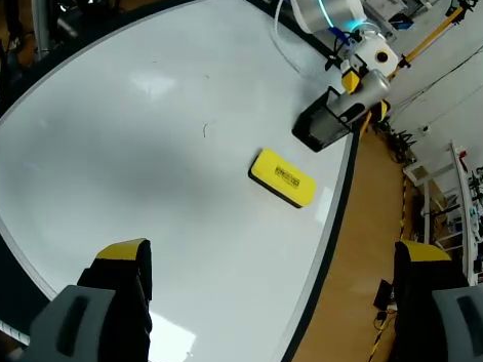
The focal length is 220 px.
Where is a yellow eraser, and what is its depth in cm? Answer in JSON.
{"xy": [271, 170], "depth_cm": 33.1}
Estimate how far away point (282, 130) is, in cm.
41.8
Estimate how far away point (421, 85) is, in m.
2.039
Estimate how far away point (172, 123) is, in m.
0.307
